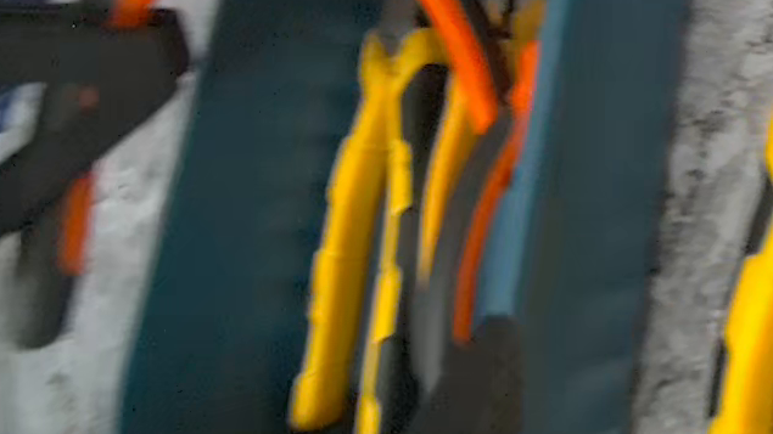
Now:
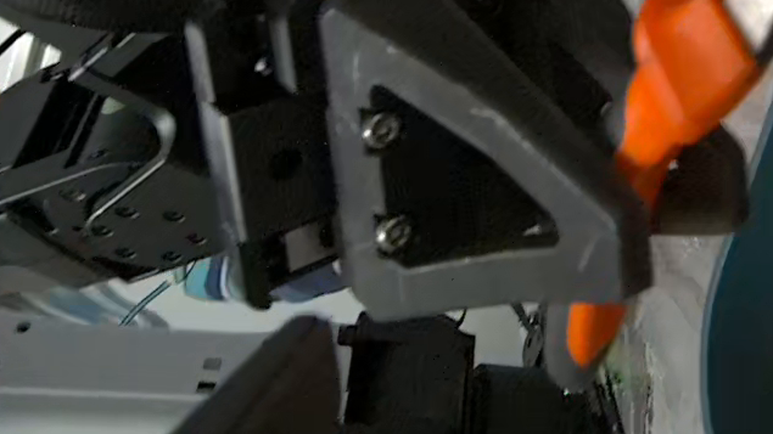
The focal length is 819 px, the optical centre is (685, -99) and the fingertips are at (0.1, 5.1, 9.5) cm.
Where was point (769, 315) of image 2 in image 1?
[209, 392]
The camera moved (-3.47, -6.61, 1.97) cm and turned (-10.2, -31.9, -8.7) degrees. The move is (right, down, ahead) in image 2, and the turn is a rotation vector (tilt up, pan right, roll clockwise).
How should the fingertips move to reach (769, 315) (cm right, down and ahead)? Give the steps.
Match in image 1: (209, 392)
Lens distortion: small
Corrected for the turn = (209, 392) rotated by (10.2, 31.9, 8.7) degrees = (680, 127)
Disparity in y = 127 - 315 = -188 px
Pixels from centre = 127 - (-99) = 226 px
Depth = (focal length · move down - pixels from centre · move ahead) / disparity = (819 · (-6.61) - 226 · 1.97) / (-188) = (-5413.59 - 445.22) / (-188) = -5858.81 / (-188) = 31.2 cm
Right of the camera ≈ 3.2 cm
Down from the camera ≈ 14.8 cm
From the fingertips = (right, down, depth) - fingertips = (3.2, 14.8, 31.2) - (0.1, 5.1, 9.5) = (3.1, 9.7, 21.7) cm
Between the fingers? no
